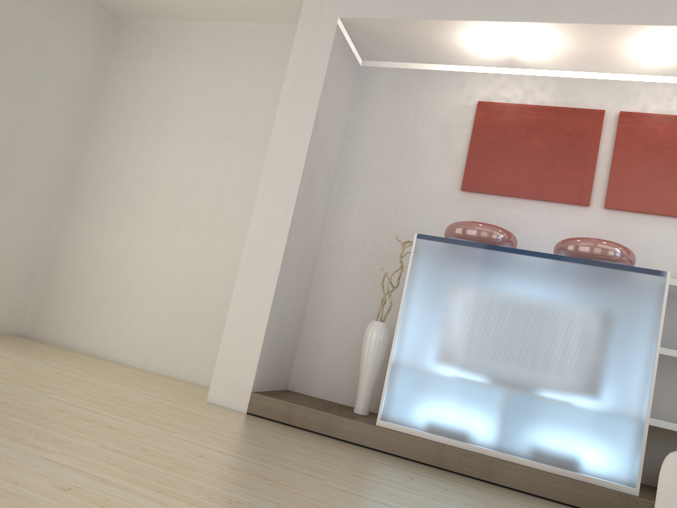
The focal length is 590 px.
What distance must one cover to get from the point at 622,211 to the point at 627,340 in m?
1.23

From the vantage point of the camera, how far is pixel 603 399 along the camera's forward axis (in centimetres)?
370

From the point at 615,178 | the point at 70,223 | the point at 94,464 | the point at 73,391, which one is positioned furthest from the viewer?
the point at 70,223

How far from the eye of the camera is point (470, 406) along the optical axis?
3.93 meters

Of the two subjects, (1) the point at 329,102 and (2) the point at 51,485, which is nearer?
(2) the point at 51,485

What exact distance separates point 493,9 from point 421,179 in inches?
56.4

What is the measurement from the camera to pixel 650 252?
4397mm

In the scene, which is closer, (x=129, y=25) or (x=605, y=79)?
(x=605, y=79)

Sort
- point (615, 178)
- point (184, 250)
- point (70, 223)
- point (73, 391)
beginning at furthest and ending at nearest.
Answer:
point (70, 223) > point (184, 250) > point (615, 178) > point (73, 391)

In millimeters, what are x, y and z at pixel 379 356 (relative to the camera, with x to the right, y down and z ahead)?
(317, 784, 4499)

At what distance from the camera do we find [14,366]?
424 centimetres

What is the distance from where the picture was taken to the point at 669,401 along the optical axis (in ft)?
13.7

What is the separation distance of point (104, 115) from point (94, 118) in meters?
0.13

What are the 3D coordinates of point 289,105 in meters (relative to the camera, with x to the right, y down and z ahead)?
(-0.40, -1.21, 4.78)

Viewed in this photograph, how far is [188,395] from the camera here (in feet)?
15.2

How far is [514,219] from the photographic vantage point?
4.75 metres

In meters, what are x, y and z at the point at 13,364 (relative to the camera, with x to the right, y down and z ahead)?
(-2.38, 0.81, 4.29)

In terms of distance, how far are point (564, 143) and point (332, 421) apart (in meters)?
2.84

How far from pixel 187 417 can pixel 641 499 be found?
2.83 meters

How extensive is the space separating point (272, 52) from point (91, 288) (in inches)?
117

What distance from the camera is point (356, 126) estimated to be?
5.35m

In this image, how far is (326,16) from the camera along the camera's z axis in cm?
483

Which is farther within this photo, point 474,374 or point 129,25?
point 129,25
